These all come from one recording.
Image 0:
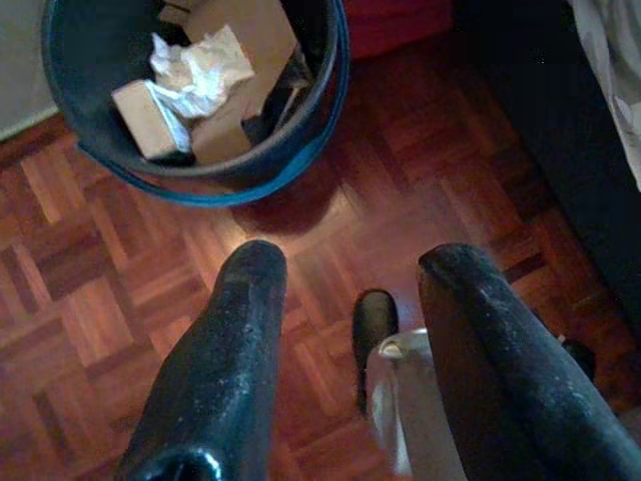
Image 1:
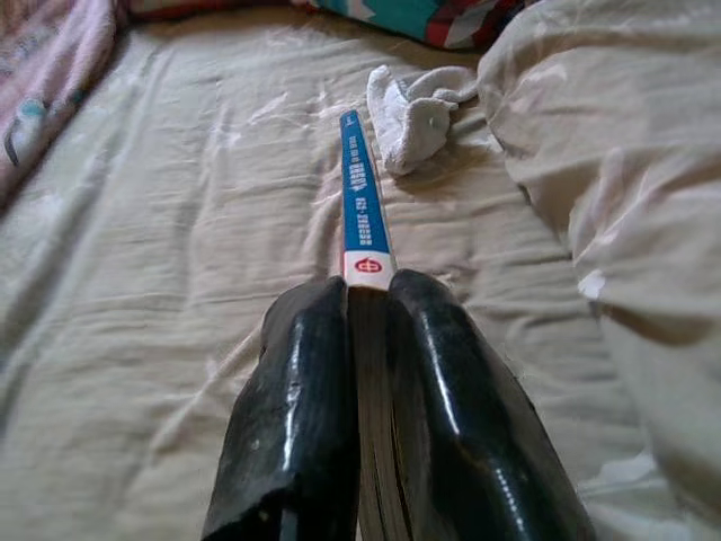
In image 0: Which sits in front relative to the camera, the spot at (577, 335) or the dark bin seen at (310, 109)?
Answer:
dark bin seen at (310, 109)
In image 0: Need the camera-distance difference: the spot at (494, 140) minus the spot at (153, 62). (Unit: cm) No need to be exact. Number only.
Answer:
16
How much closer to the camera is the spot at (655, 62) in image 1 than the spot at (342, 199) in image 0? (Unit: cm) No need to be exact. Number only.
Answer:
31
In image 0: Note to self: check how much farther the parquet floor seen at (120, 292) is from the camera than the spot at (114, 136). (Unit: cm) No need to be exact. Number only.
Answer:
21
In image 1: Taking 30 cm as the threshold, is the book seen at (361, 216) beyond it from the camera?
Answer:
No.
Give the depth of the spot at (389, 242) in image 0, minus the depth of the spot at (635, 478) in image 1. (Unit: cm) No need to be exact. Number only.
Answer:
38
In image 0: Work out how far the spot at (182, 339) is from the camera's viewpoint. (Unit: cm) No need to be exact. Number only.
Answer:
7
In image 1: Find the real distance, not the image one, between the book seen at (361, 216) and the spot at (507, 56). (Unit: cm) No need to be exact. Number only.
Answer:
38
